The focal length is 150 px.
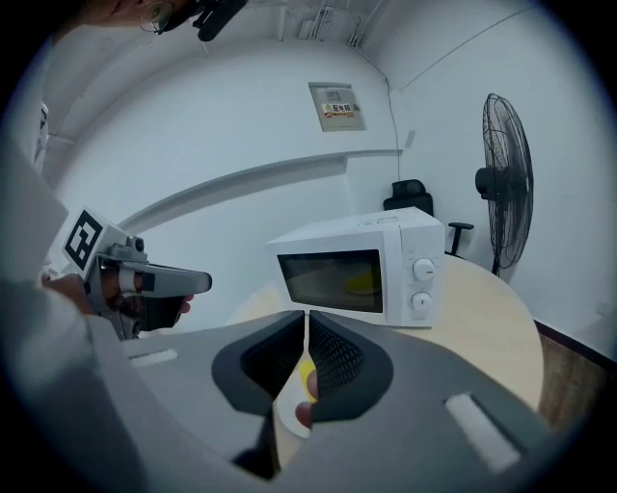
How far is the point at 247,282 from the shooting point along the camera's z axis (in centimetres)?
127.7

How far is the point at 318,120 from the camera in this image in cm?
100.5

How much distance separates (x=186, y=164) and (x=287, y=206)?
0.917 meters

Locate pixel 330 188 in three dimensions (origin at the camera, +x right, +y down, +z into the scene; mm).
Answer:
(201, -495, 1272)

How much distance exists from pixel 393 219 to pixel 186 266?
161.8 cm

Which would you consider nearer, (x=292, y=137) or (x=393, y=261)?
(x=393, y=261)

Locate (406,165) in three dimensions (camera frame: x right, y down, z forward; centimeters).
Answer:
(98.4, -77.7, 119.8)

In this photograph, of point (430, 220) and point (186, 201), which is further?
point (186, 201)

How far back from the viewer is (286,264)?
39.9 cm

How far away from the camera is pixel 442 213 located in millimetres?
1039

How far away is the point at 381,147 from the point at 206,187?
1616 mm

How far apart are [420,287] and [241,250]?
1.275 m

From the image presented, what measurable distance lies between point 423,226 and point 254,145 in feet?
3.916

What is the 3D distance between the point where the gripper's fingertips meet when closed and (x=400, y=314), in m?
0.290

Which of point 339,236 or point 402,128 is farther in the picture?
point 402,128

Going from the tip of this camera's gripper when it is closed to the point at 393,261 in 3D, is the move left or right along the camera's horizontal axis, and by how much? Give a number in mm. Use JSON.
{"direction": "right", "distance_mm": 166}

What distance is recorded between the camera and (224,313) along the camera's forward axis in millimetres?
1283

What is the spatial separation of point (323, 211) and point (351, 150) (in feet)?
1.924

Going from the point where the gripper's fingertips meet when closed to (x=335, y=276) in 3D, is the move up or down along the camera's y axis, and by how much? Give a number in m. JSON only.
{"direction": "down", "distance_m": 0.029}

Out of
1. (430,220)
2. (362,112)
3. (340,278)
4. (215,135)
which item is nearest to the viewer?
(430,220)

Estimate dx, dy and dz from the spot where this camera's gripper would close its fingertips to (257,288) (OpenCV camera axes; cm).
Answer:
(-46.8, 38.3, 119.7)

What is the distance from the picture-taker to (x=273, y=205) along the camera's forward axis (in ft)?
3.974

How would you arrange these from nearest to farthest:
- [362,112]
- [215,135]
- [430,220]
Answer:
[430,220] → [215,135] → [362,112]

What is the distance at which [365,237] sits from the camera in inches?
10.66

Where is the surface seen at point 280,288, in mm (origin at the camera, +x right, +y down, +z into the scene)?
(-90, 148, 450)

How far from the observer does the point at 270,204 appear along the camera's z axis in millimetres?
1206

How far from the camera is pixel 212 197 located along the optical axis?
1104 millimetres
